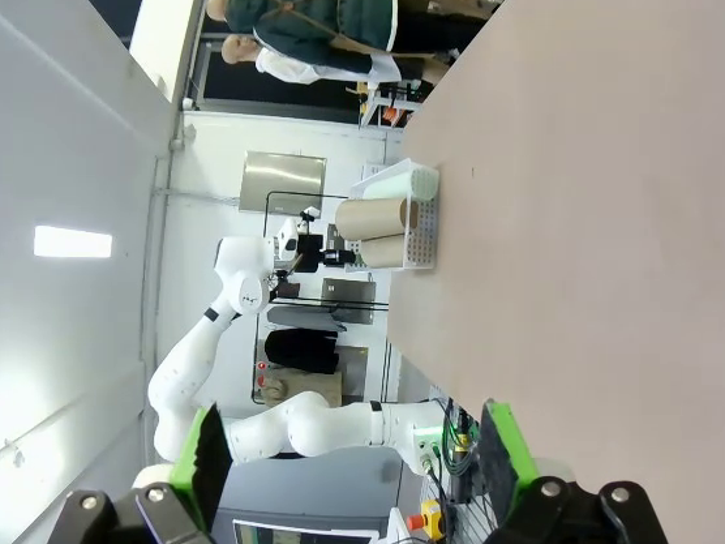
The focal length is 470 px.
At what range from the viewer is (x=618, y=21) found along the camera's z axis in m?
0.339

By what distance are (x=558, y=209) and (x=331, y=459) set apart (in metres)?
4.107

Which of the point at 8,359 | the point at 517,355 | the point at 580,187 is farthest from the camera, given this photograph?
the point at 8,359

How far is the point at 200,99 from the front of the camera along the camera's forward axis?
4.207 metres

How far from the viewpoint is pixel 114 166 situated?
3.093 m

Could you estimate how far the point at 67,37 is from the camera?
6.434 feet

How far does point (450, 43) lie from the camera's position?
2023mm

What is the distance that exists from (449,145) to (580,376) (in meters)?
0.563

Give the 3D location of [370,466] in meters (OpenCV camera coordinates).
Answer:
(0.087, 1.808, 4.161)

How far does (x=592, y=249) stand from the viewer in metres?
0.393

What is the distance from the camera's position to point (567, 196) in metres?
0.438

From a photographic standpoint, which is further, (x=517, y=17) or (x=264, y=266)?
(x=264, y=266)

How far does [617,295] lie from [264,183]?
4237 millimetres

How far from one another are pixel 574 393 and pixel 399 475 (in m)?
4.208

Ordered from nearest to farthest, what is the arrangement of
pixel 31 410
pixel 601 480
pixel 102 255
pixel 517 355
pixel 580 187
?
pixel 601 480
pixel 580 187
pixel 517 355
pixel 31 410
pixel 102 255

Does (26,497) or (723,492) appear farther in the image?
(26,497)

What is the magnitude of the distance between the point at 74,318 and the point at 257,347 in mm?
1883

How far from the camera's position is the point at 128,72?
287.5 cm

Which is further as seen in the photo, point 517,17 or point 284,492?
point 284,492

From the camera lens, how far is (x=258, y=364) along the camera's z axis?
4208 mm

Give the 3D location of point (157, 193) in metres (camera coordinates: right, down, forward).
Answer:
(-1.895, -0.729, 4.061)

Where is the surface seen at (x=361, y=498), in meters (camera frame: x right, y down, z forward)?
(0.004, 2.162, 4.167)

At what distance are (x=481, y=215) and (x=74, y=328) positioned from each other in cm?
291.3
